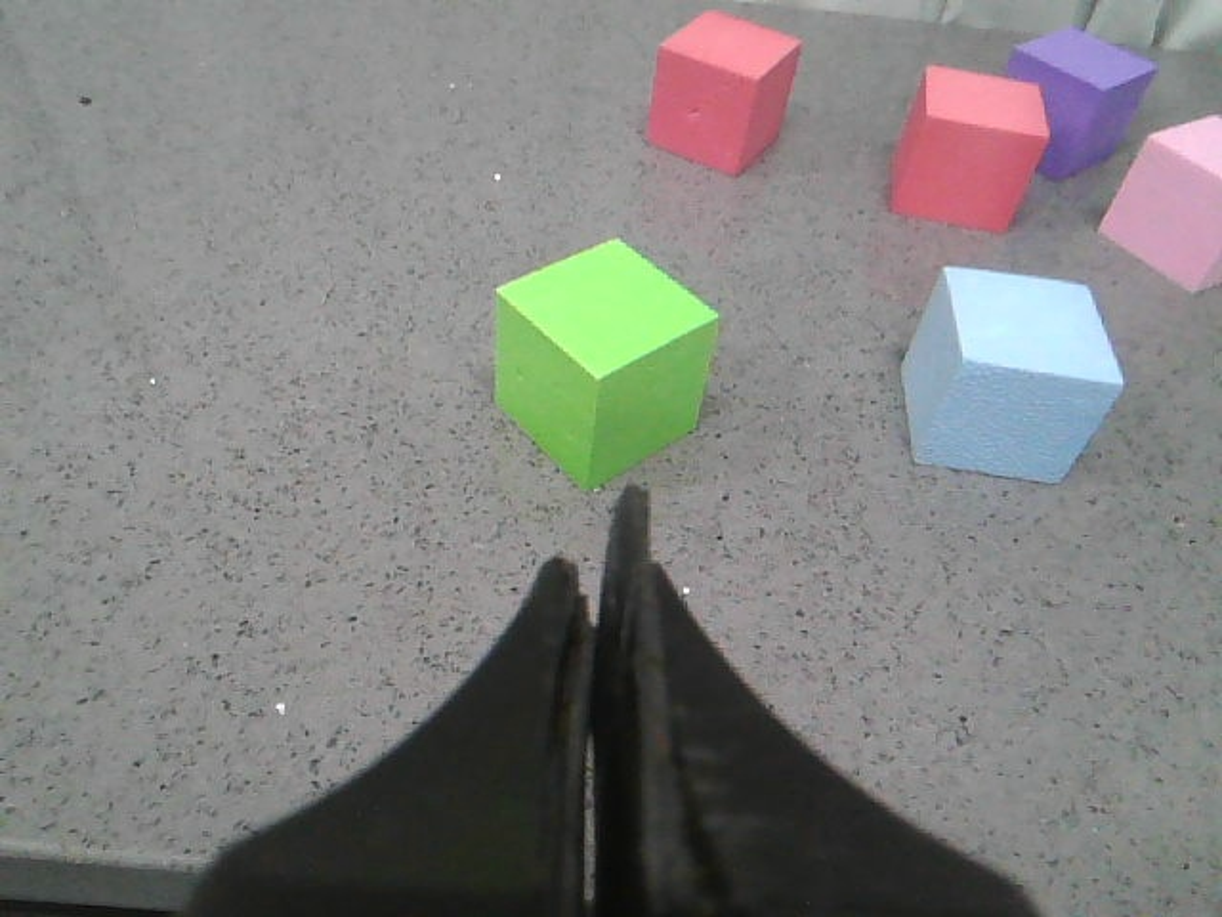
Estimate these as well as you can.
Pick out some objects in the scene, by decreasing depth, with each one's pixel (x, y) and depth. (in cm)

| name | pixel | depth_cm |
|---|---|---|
| purple cube | [1093, 88] | 51.5 |
| pink cube | [722, 83] | 49.5 |
| pink cube | [1167, 209] | 48.3 |
| red cube | [969, 151] | 48.0 |
| light blue cube | [1003, 373] | 34.6 |
| green cube | [604, 360] | 32.1 |

